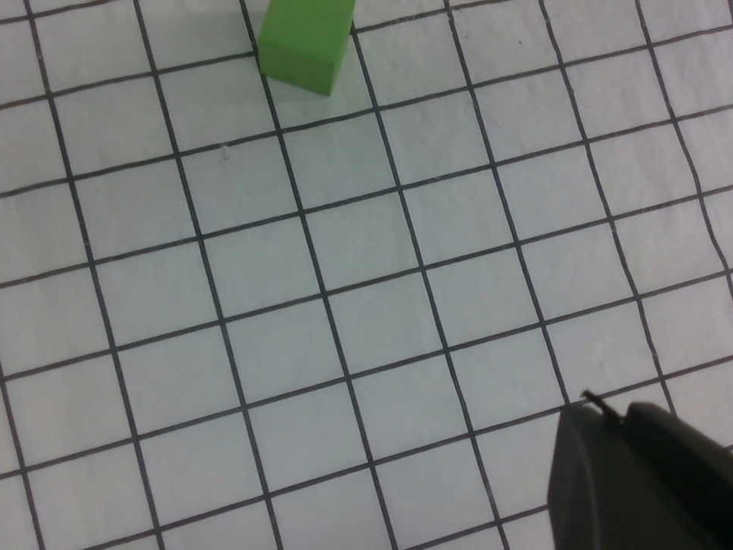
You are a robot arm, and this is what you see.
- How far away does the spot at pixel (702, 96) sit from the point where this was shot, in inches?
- 14.2 in.
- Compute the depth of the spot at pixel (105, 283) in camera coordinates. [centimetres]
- 30.4 cm.
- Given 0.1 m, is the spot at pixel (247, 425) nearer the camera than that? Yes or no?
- No.
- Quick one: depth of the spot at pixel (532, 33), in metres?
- 0.353 m.
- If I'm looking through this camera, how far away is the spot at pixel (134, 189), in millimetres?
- 311 mm.
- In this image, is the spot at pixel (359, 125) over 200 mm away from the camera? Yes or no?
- Yes.
